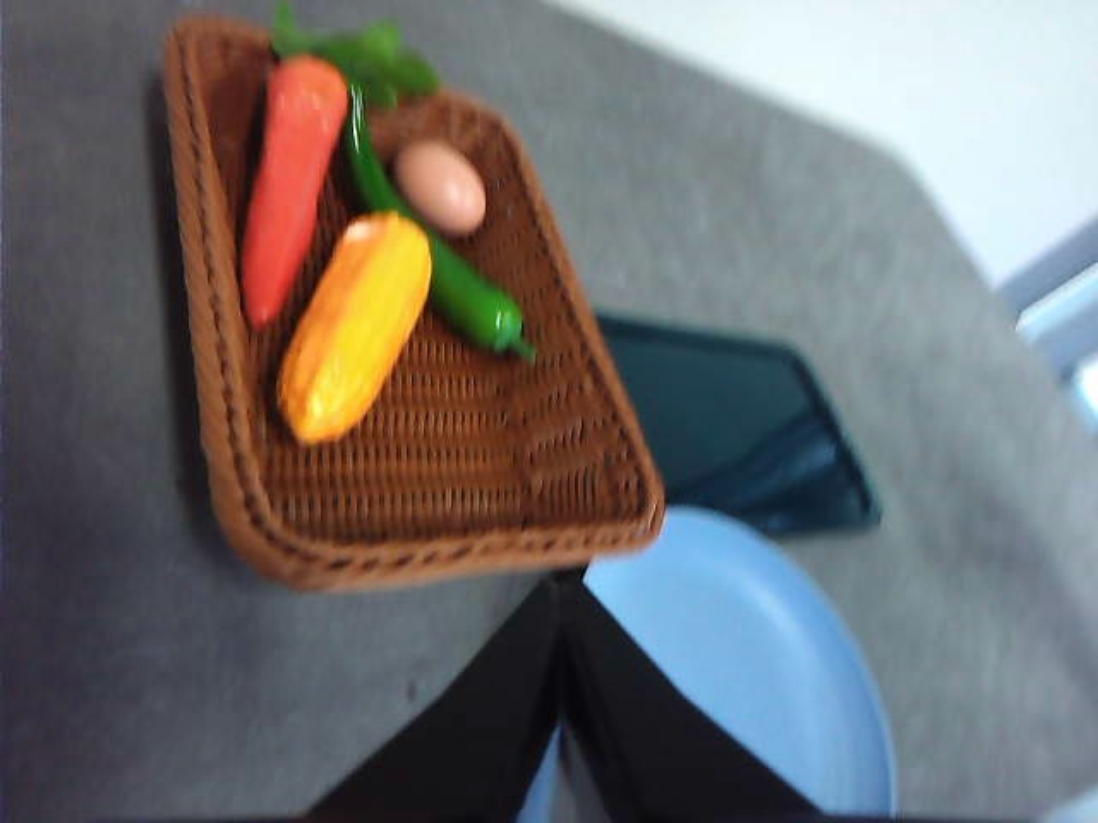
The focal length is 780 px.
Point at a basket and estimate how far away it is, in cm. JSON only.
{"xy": [450, 515], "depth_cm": 36.3}
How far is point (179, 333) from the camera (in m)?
0.352
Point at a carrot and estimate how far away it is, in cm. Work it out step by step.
Pixel: (285, 180)
Edges: (274, 318), (312, 59)
Size in pixels = √((312 − 274)² + (318 − 59)²) = 262 px
Real size ≈ 13.1 cm
Distance = focal length × real size ÷ size in pixels = 780 × 13.1 ÷ 262 = 39.0 cm
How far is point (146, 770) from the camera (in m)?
0.259
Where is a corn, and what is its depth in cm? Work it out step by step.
Pixel: (355, 324)
Edges: (305, 307), (401, 353)
Size in pixels = √((401 − 305)² + (353 − 307)²) = 106 px
Real size ≈ 4.5 cm
Distance = focal length × real size ÷ size in pixels = 780 × 4.5 ÷ 106 = 33.1 cm
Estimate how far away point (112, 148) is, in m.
0.386
